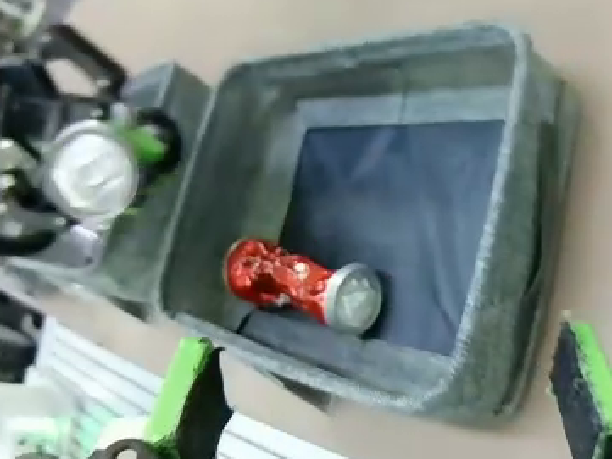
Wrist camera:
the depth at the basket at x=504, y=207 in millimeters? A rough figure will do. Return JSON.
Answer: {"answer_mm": 297}
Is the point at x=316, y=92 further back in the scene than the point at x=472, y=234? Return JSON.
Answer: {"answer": true}
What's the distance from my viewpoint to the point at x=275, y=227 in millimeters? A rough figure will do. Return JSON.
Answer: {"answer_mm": 526}
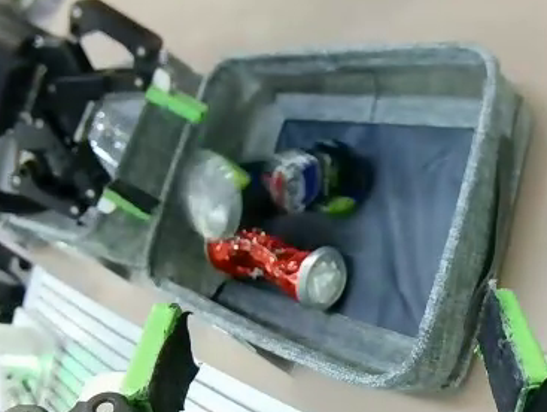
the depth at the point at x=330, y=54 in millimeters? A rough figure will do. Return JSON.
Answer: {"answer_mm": 404}
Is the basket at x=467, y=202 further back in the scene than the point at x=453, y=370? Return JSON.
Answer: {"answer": false}
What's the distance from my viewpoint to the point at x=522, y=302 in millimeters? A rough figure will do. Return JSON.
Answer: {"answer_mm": 330}
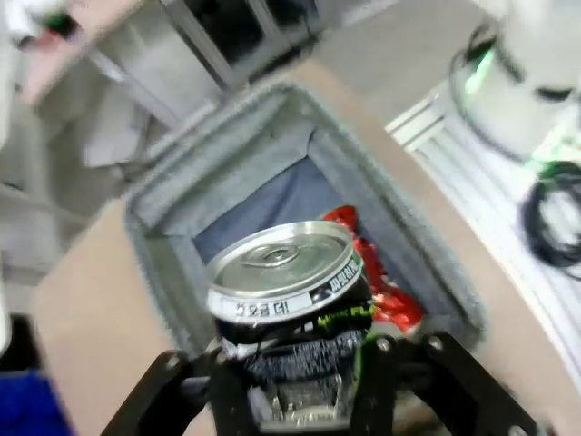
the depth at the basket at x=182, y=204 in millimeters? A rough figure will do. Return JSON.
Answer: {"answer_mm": 339}
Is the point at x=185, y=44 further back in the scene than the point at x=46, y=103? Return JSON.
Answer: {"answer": false}
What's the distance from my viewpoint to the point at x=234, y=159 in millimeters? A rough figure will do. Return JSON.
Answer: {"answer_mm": 334}
